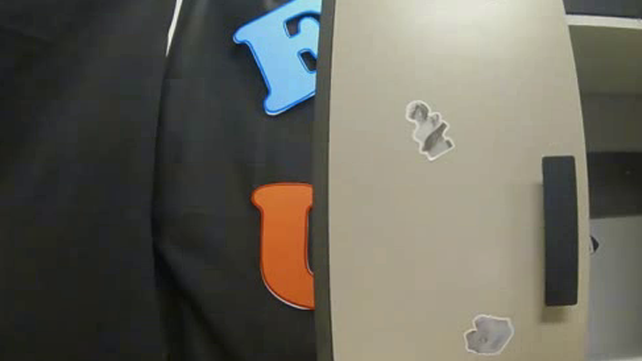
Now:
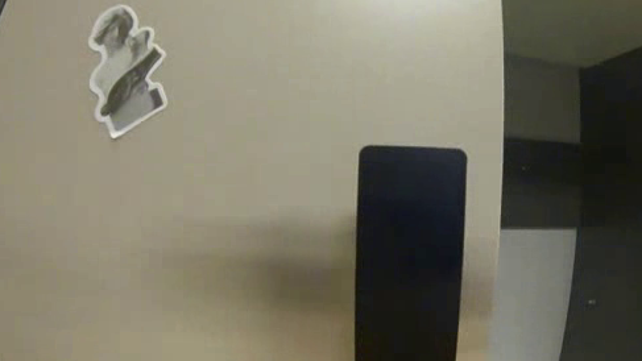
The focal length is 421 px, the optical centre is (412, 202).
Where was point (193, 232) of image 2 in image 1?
[471, 198]
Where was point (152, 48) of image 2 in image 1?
[442, 122]
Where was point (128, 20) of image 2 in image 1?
[425, 108]
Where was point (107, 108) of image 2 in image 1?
[424, 148]
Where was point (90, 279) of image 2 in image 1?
[417, 224]
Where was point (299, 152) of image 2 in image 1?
[513, 164]
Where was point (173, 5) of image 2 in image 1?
[445, 103]
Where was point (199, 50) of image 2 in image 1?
[463, 123]
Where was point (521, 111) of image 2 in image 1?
[624, 132]
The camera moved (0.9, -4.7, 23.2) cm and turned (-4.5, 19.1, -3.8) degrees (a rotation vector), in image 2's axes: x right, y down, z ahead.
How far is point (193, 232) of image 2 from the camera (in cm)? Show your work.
In image 1: (471, 198)
Lens distortion: too large to triangulate
Depth by eye ≈ 14.3 cm
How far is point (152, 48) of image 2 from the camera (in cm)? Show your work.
In image 1: (442, 122)
Lens distortion: too large to triangulate
Depth by eye ≈ 13.4 cm
